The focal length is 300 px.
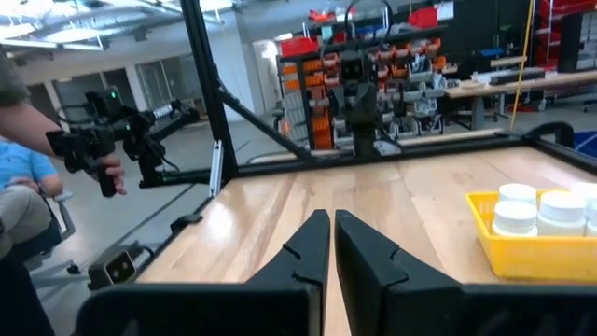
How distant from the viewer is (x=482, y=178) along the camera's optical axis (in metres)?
0.564

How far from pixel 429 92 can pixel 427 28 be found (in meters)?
0.474

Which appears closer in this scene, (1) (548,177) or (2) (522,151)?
(1) (548,177)

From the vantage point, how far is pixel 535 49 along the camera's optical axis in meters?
3.262

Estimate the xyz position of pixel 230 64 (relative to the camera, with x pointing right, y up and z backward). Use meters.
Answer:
(-1.052, 1.610, -4.652)

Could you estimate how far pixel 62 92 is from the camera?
15.171ft

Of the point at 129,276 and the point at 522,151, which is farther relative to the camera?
the point at 522,151

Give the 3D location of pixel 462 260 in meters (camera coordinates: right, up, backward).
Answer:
(0.195, -0.110, -0.360)

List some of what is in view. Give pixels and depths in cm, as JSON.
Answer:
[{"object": "bottles", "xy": [543, 210], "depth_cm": 31.4}, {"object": "table", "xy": [373, 205], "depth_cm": 53.7}]

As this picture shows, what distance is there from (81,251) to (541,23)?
4.800 metres

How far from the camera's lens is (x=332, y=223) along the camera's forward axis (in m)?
0.475

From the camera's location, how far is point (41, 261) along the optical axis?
159.9cm

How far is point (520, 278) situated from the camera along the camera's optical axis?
0.318 meters

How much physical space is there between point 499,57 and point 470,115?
1073 mm

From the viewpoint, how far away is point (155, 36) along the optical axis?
4645 mm

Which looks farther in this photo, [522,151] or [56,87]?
[56,87]

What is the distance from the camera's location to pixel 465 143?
2.398 feet

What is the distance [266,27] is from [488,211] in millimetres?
4715
